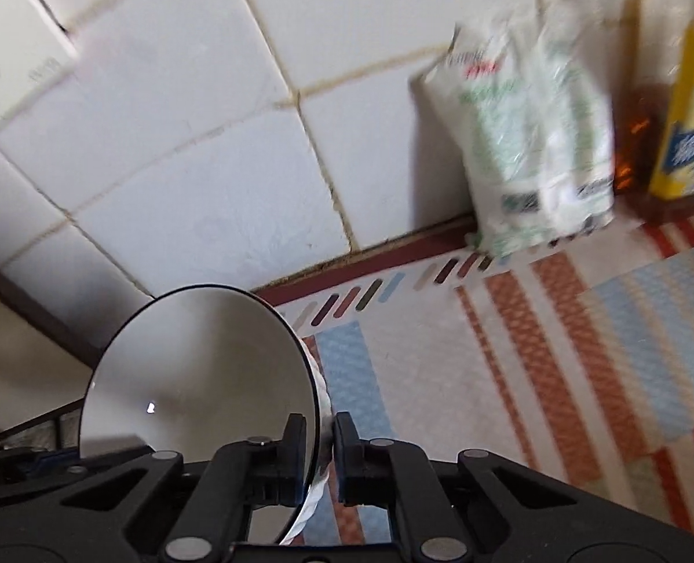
The camera is separated from the white-green bag at (533, 133) by 21.9cm.
The picture puts the striped mat at (585, 342) at a depth of 23.0cm.
As far as I can tell, the spot at (8, 337) is 21.8cm from the camera.
Along the camera's viewing axis, the spot at (313, 345) is 27.3cm out.
Going straight from the striped mat at (585, 342) to the white-green bag at (533, 133) covers 12.4cm.
Measured point to point, the spot at (294, 239) and the spot at (625, 81) are 25.6cm apart.
When the spot at (294, 239) and the spot at (93, 183) are compared by camera distance, the farther is the spot at (294, 239).
The distance from the camera to the spot at (583, 214) is 24.3cm.
